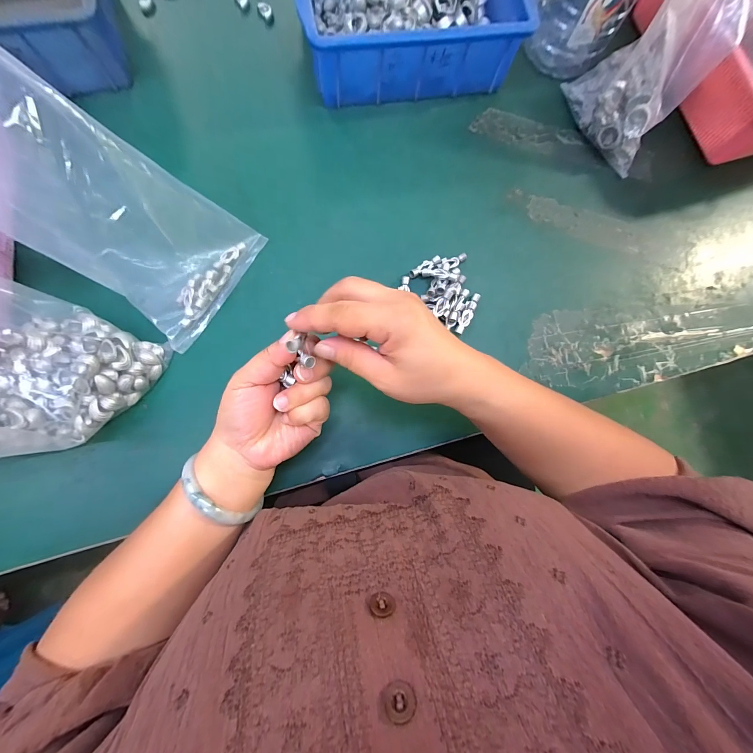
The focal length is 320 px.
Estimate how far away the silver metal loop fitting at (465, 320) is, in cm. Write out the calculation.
Edges: (471, 309), (458, 334)
Actual size ≈ 2.9 cm
Size in the image = √((471 - 458)² + (334 - 309)²) = 28 px
Depth = focal length × actual size / size in the image = 320 × 2.9 / 28 = 33.1 cm
